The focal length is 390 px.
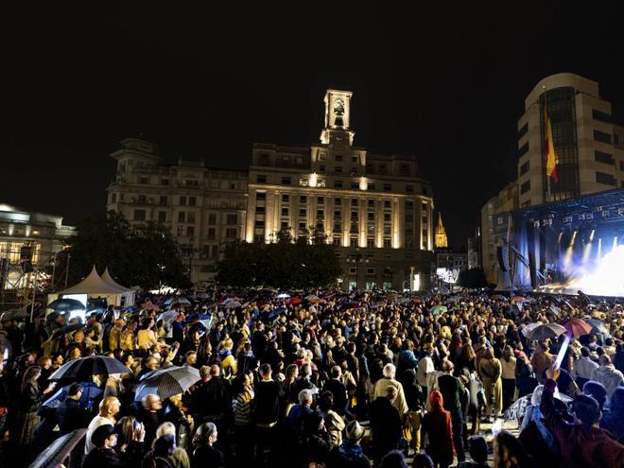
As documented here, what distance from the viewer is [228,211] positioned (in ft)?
247

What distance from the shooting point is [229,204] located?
248ft

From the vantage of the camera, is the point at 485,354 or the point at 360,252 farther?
the point at 360,252

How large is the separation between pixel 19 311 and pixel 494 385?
17.9 meters

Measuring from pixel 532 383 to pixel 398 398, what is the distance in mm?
3567

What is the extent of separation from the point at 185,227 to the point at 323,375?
69.7 m

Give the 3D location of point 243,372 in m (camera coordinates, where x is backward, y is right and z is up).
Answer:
(-8.40, -1.43, -2.92)

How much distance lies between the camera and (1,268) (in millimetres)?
26308

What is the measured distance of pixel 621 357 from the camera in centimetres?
762

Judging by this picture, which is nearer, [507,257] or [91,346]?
[91,346]

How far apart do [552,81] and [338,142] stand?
121 feet

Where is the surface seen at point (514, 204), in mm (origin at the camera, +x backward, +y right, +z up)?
(-60617, 32625, 4715)

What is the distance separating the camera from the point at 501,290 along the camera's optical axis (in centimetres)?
3220

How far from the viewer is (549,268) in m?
28.4

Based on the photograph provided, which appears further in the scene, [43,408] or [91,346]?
[91,346]

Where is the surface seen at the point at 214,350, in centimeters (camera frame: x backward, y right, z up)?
(-1064, -258, -310)

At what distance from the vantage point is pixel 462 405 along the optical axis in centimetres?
664

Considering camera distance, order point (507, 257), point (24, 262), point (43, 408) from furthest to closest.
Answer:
1. point (507, 257)
2. point (24, 262)
3. point (43, 408)

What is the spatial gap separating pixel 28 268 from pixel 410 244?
60752 millimetres

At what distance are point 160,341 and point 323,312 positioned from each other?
9.32 m

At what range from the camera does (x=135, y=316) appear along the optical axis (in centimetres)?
1633

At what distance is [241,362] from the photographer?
879cm

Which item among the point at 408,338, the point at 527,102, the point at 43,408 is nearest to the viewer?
the point at 43,408
